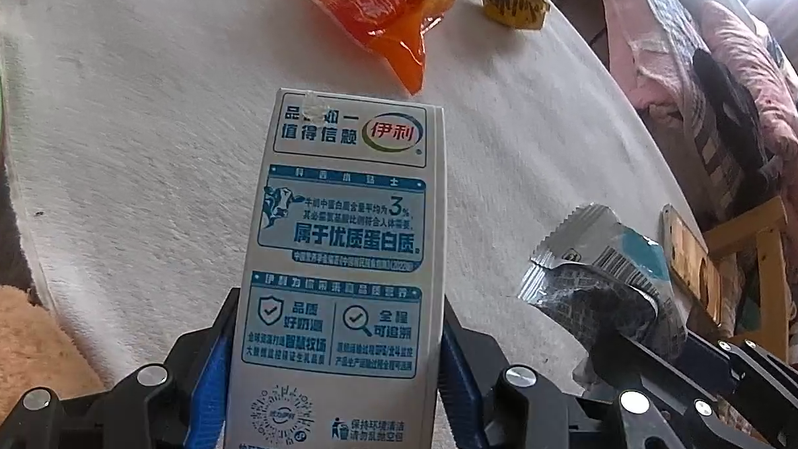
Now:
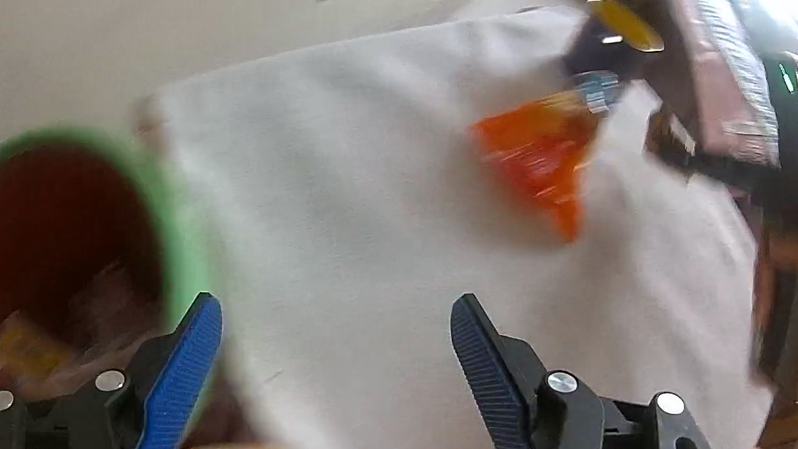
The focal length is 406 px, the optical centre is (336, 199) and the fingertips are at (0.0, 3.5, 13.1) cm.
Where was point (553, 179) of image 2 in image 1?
[387, 22]
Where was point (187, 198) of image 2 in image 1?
out of view
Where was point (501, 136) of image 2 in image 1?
out of view
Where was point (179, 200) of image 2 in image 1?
out of view
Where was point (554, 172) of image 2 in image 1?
[388, 15]
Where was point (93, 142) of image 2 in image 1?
out of view
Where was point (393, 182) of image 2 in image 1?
[205, 26]
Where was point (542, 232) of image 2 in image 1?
[374, 81]
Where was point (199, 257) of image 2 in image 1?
out of view
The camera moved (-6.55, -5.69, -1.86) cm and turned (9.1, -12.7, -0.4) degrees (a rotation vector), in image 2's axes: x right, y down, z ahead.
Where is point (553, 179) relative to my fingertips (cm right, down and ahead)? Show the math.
Same point in image 1: (387, 22)
Lens distortion: too large to triangulate
Depth by eye ~ 25.3 cm
Right of the camera ~ 15.0 cm
Down from the camera ~ -1.4 cm
Offset = (right, down, depth) - fingertips = (15.0, -1.4, 25.3) - (0.0, 3.5, 13.1) = (15.0, -4.9, 12.2) cm
If I closed now, would that point be between the fingertips? no
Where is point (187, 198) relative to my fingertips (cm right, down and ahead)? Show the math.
Same point in image 1: out of view, so can't triangulate
Depth by eye ~ 23.6 cm
Right of the camera ~ -9.1 cm
Down from the camera ~ -0.1 cm
Offset = (right, down, depth) - fingertips = (-9.1, -0.1, 23.6) - (0.0, 3.5, 13.1) = (-9.1, -3.6, 10.5) cm
If I closed now, would that point be between the fingertips? no
